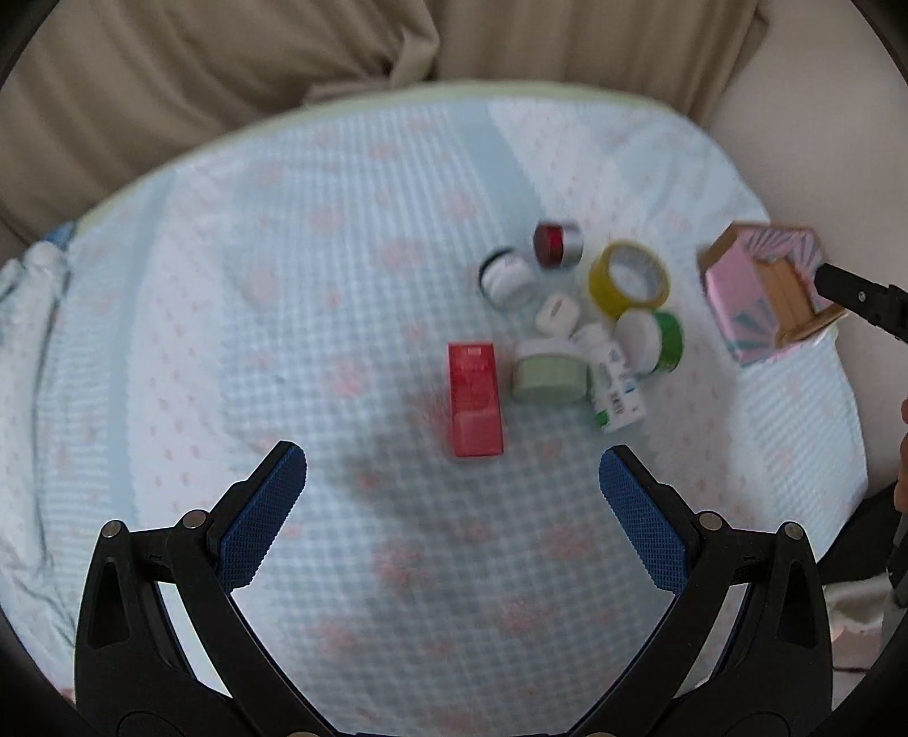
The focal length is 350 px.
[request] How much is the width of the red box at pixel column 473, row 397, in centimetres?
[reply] 4.2
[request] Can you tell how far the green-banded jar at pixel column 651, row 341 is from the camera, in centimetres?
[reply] 30.0
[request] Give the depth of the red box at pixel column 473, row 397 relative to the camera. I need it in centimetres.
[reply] 28.7
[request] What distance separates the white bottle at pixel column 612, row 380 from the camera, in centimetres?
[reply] 29.8
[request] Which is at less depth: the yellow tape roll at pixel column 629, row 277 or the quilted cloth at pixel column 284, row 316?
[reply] quilted cloth
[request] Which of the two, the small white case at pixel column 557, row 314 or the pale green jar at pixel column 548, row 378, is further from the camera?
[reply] small white case
